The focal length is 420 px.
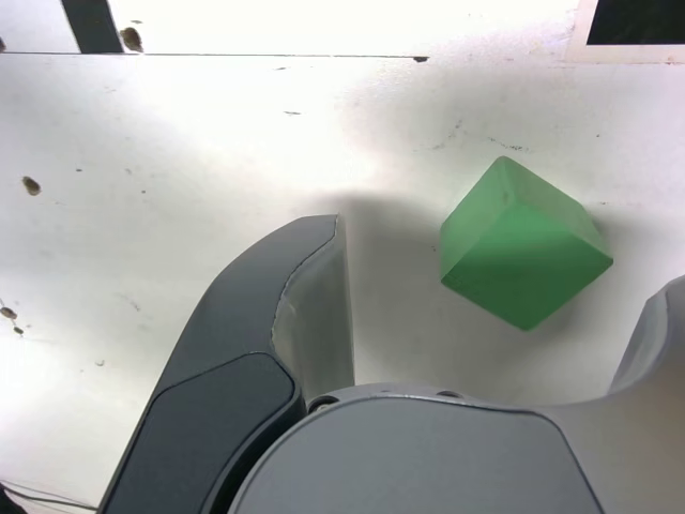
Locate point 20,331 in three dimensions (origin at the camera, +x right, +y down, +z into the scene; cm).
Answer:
(-22.0, 5.1, 28.6)

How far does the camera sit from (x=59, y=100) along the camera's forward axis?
181 millimetres

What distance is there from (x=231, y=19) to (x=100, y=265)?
0.16m

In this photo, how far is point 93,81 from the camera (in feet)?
0.57

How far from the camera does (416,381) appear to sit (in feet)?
0.78

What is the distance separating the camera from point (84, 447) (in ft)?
1.21

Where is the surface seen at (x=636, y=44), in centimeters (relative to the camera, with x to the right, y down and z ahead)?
(9.4, -6.8, 13.2)

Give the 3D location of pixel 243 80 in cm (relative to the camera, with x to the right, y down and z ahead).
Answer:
(-3.7, -6.9, 16.1)

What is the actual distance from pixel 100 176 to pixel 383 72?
0.470 ft

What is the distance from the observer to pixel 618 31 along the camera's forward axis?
130 millimetres

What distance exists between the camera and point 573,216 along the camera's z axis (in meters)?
0.14

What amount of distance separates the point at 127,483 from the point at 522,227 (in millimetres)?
120

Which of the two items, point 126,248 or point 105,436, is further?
point 105,436

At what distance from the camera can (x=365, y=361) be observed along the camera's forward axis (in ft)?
0.77

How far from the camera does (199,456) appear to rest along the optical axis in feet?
0.20

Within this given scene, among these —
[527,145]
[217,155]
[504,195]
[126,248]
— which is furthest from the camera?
[126,248]

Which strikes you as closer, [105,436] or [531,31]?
[531,31]

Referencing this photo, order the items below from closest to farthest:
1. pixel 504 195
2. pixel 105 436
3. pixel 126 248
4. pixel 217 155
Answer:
pixel 504 195 < pixel 217 155 < pixel 126 248 < pixel 105 436

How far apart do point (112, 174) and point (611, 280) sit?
232 mm

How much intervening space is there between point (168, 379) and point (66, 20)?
0.534ft

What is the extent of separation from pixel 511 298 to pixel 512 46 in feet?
0.28

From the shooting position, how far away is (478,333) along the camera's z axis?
0.21 metres

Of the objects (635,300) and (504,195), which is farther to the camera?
(635,300)
